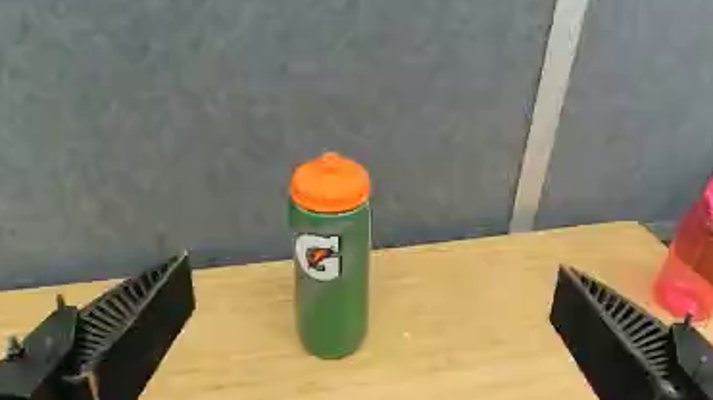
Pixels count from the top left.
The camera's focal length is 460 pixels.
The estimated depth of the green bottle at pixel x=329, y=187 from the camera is 38.5 cm.
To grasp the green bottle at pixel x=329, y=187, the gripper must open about 7.0 cm.
